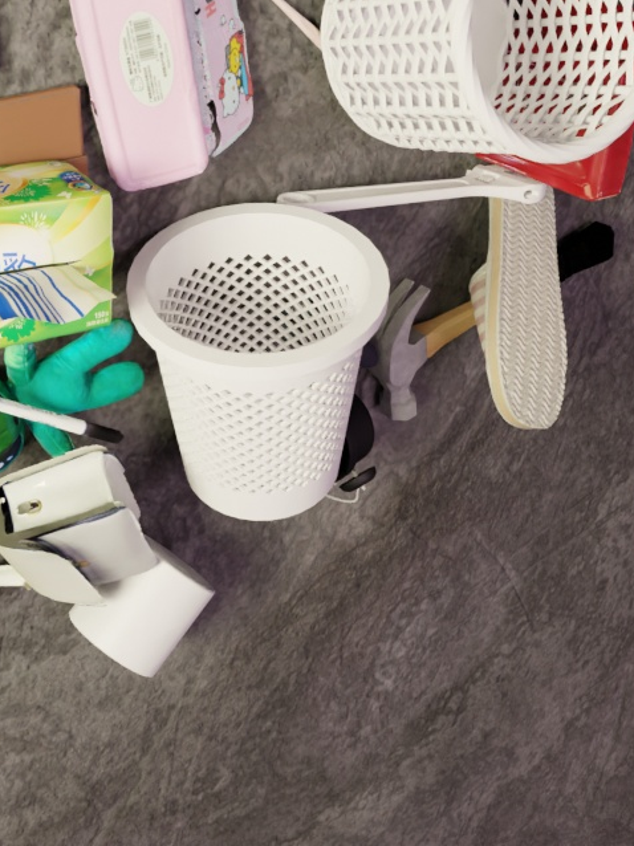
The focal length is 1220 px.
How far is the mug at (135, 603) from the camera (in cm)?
104.8
